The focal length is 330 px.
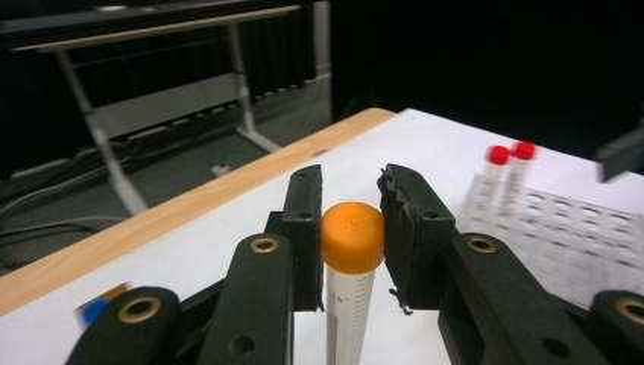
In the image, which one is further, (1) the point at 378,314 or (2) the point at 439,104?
(2) the point at 439,104

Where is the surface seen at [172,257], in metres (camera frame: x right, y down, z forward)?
(-0.179, 0.089, 0.393)

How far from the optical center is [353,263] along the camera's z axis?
0.087 metres

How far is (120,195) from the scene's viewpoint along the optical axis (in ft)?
4.999

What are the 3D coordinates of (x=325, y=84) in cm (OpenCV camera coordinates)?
(3.1, -82.8, 277.1)

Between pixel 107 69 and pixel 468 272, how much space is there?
2029mm

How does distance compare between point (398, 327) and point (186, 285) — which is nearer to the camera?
point (398, 327)

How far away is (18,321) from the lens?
328mm

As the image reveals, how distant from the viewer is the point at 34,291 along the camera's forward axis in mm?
381

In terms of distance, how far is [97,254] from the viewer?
0.426 meters

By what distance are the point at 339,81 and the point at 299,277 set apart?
1607 mm

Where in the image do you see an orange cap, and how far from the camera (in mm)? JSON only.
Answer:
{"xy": [350, 244], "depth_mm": 84}

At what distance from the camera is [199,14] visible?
1077 millimetres

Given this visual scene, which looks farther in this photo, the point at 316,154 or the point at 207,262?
the point at 316,154

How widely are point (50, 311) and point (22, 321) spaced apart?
24 mm

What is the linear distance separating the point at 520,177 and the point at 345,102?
137.9 cm

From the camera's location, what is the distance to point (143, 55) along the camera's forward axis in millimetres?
1737

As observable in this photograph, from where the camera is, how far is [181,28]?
107.7 centimetres
